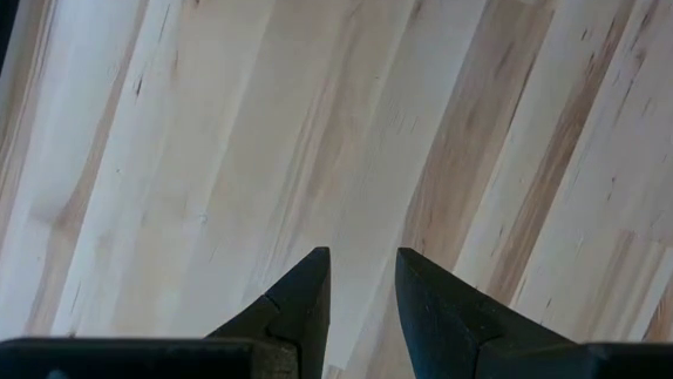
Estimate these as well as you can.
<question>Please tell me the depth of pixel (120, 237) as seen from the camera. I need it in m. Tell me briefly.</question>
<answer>From the lens, pixel (120, 237) is about 0.282 m away.</answer>
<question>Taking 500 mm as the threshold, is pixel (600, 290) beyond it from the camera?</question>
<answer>Nope.</answer>
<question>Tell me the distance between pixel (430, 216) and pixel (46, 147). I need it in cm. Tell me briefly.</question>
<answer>In the real scene, pixel (430, 216) and pixel (46, 147) are separated by 29.0 cm, point to point.</answer>
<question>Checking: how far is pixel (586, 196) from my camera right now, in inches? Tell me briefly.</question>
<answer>Relative to the camera, pixel (586, 196) sits at a depth of 9.9 in.</answer>
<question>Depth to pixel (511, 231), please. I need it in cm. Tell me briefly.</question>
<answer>The depth of pixel (511, 231) is 25.8 cm.</answer>
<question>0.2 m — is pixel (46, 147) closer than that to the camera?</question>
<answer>Nope.</answer>
